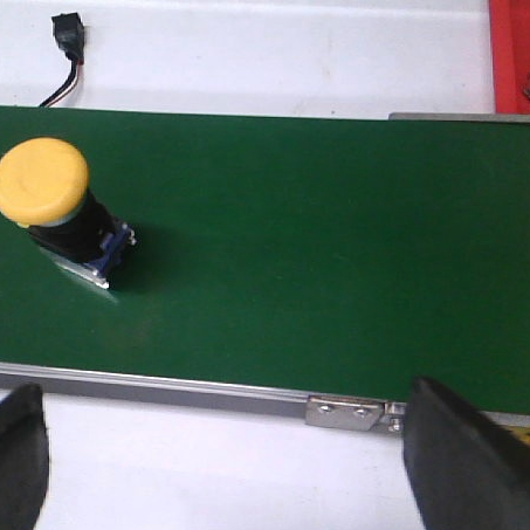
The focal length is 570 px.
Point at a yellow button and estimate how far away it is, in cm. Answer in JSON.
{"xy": [41, 178], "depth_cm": 21.3}
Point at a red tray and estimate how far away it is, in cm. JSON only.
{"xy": [527, 26], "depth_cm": 40.3}
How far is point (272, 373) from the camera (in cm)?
25.9
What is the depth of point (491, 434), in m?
0.09
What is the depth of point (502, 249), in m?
0.27
